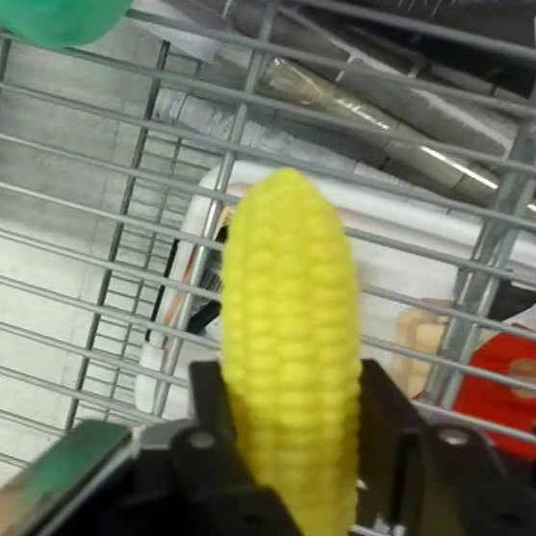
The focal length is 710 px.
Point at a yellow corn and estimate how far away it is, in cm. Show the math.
Location: (289, 279)
Edge pixels: (220, 364), (361, 365)
Apparent span = √((361 − 220)² + (365 − 364)²) = 141 px
Actual span ≈ 3.0 cm
Distance from the camera = focal length × actual span / apparent span = 710 × 3.0 / 141 = 15.1 cm
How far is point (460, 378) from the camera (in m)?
0.286
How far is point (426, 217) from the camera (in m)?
0.658
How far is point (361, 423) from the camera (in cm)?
16.0
